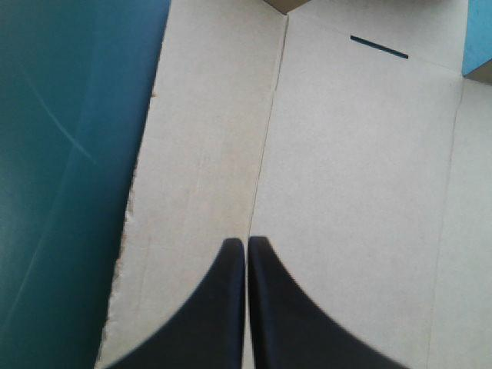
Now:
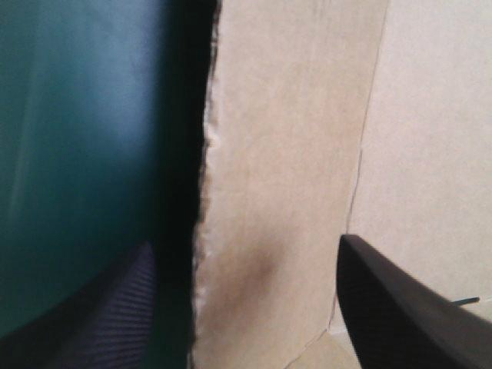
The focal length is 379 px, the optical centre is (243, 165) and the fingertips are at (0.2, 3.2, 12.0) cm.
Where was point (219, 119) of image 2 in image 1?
[133, 209]
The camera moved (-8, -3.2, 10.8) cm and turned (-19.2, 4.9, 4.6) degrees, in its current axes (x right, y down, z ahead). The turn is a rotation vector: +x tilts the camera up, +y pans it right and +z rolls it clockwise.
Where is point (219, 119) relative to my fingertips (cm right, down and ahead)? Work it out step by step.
In image 1: (133, 209)
Lens distortion: small
Corrected for the turn = (133, 209) rotated by (19.2, -4.9, -4.6) degrees = (94, 90)
Disparity in x = 94 - 219 = -125 px
Pixels from centre = 94 - 243 = -149 px
Depth = (focal length · move right - pixels from centre · move ahead) / disparity = (379 · (-8) - (-149) · 10.8) / (-125) = (-3032 - (-1609.2)) / (-125) = -1422.8 / (-125) = 11.4 cm
Right of the camera = (x - centre x) · depth / focal length = (219 - 243) · 11.4 / 379 = -0.7 cm
Down from the camera = (y - centre y) · depth / focal length = (119 - 165) · 11.4 / 379 = -1.4 cm
From the fingertips = (right, down, depth) - fingertips = (-0.7, -1.4, 11.4) - (0.2, 3.2, 12.0) = (-0.9, -4.6, -0.6) cm
Would the fingertips close on that exact spot? no
